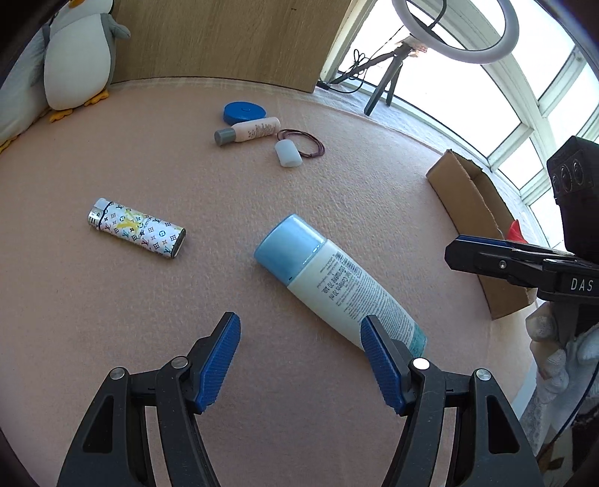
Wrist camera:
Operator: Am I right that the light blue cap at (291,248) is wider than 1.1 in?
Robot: yes
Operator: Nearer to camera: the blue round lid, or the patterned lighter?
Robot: It's the patterned lighter.
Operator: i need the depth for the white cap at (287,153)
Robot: 8.1 in, roughly.
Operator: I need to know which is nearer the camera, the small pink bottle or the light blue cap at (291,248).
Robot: The light blue cap sits closer.
